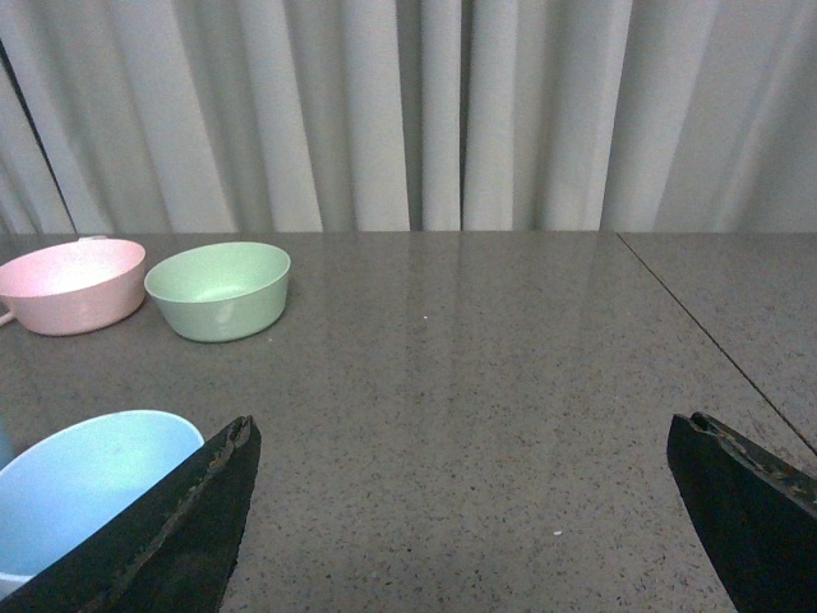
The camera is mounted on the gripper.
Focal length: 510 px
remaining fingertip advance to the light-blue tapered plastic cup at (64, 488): 2.8 inches
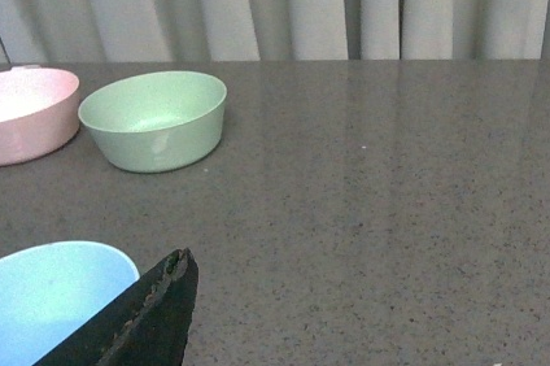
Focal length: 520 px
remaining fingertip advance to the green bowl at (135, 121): 13.4 inches
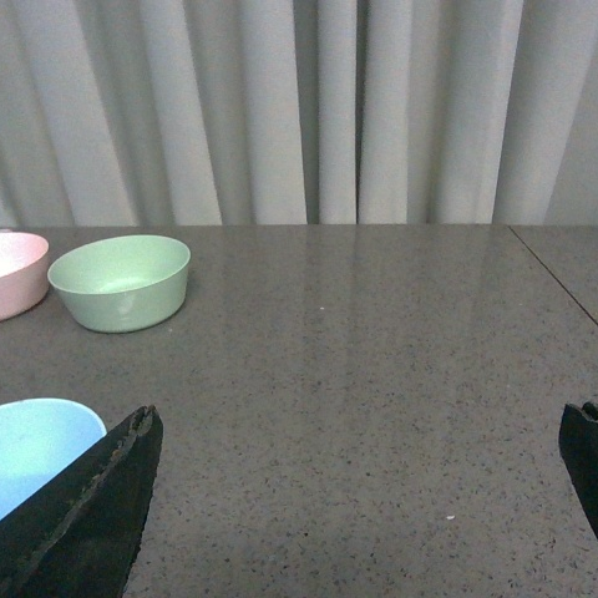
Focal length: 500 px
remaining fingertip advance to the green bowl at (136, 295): 10.2 inches
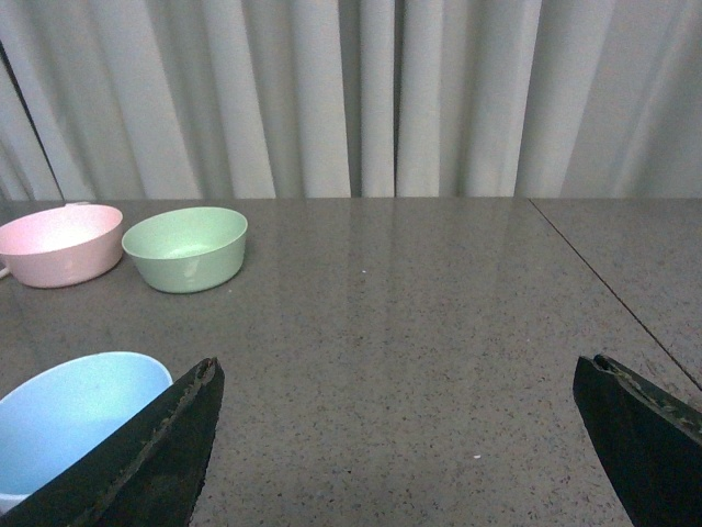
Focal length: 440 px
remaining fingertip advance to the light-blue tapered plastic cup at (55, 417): 2.8 inches
